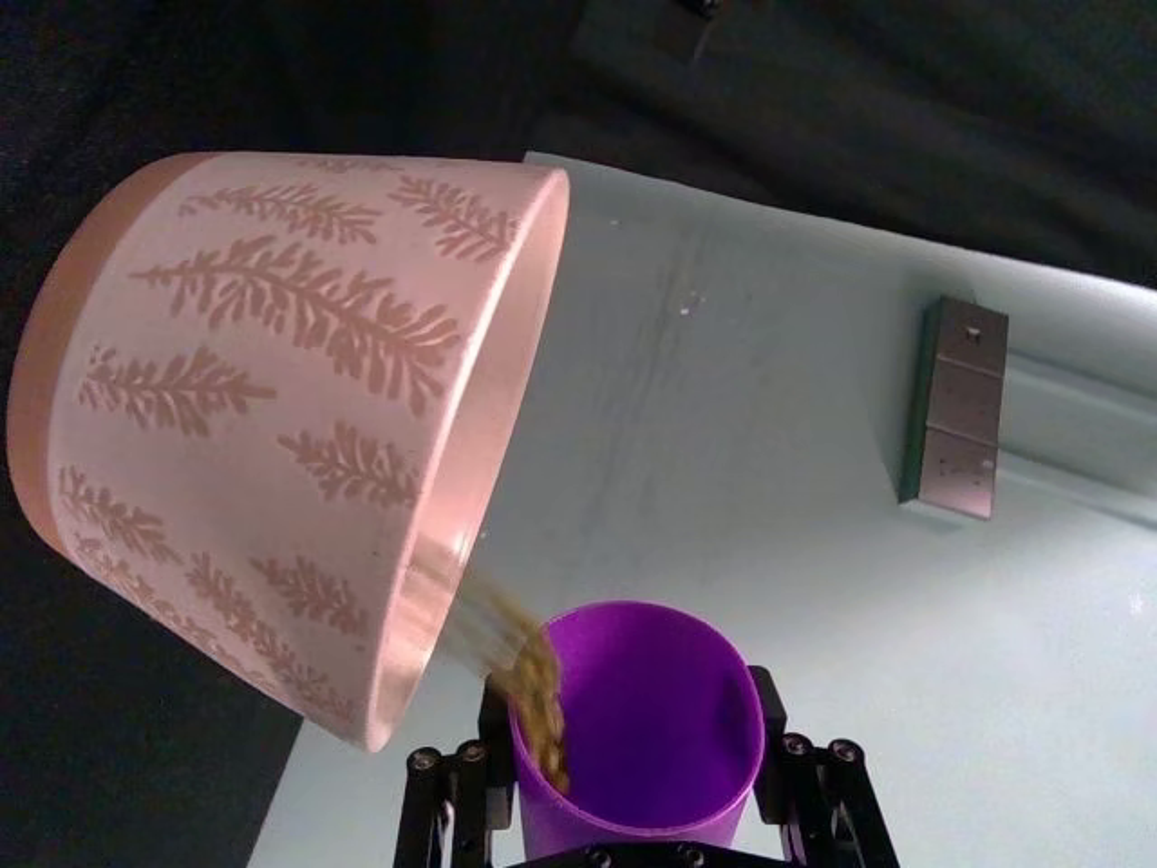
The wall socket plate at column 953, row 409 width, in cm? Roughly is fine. Approximately 9 centimetres.
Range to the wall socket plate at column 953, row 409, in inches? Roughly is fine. Approximately 32 inches.
